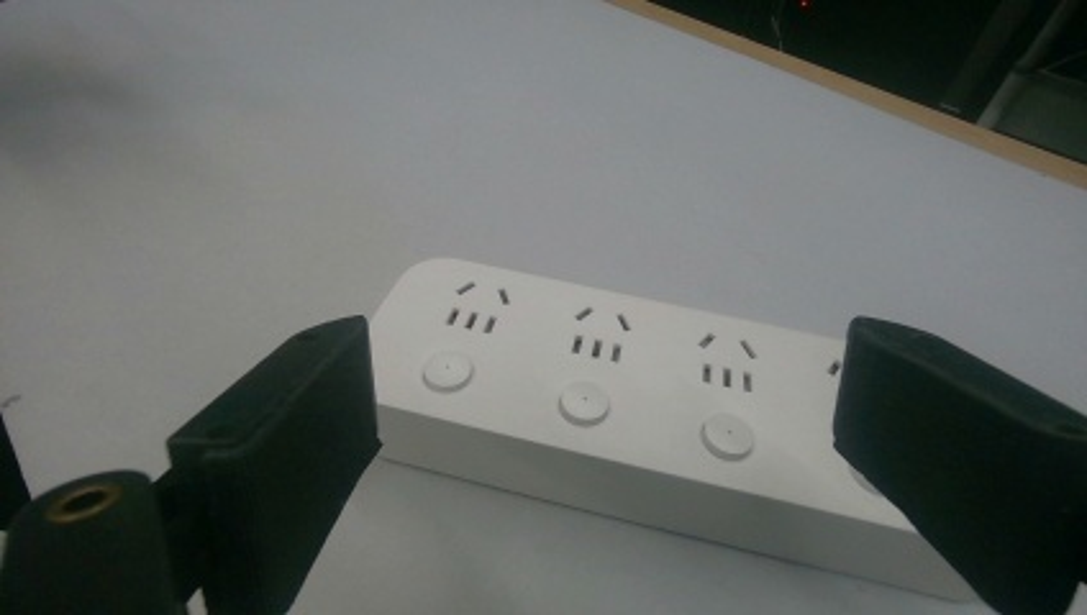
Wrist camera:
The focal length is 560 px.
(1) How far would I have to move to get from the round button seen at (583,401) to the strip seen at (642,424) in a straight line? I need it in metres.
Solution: Roughly 0.018 m.
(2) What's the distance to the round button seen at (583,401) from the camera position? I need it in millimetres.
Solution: The depth is 161 mm.
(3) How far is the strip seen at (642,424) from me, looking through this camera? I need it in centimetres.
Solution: Its depth is about 16.0 cm.
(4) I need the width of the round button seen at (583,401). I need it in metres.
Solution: 0.014 m, roughly.
